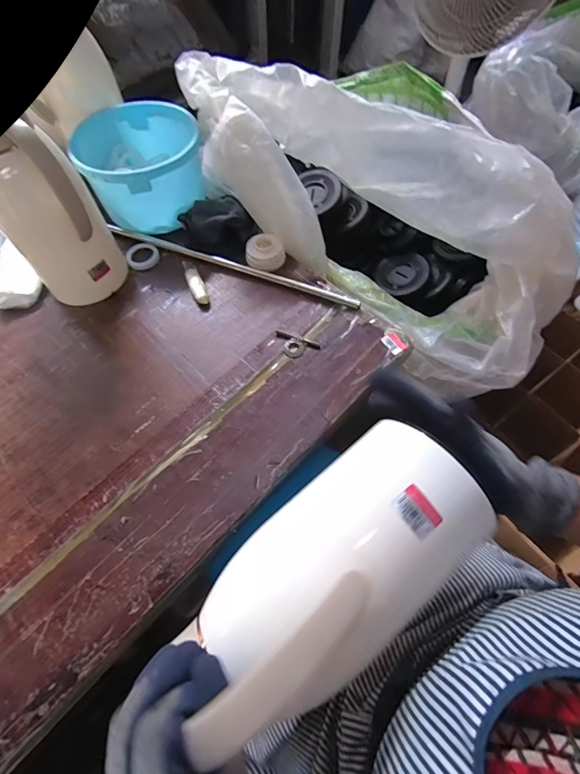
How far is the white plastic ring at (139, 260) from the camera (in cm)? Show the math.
Opposite edges: (125, 257), (160, 257)
Physical span ≈ 6.1 cm
Apparent span = 160 - 125 = 35 px
Focal length ≈ 370 px
Depth = focal length · physical span / apparent span = 370 · 6.1 / 35 = 64.5 cm
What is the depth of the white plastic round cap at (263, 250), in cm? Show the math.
Opposite edges: (245, 253), (285, 253)
Physical span ≈ 6.9 cm
Apparent span = 285 - 245 = 40 px
Depth = focal length · physical span / apparent span = 370 · 6.9 / 40 = 63.8 cm
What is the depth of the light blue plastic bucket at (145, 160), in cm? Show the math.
Opposite edges: (67, 154), (200, 154)
Physical span ≈ 24.0 cm
Apparent span = 200 - 67 = 133 px
Depth = focal length · physical span / apparent span = 370 · 24.0 / 133 = 66.8 cm
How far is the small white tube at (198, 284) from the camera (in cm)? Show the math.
Opposite edges: (184, 260), (207, 308)
Physical span ≈ 8.8 cm
Apparent span = √((207 - 184)² + (308 - 260)²) = 53 px
Depth = focal length · physical span / apparent span = 370 · 8.8 / 53 = 61.4 cm
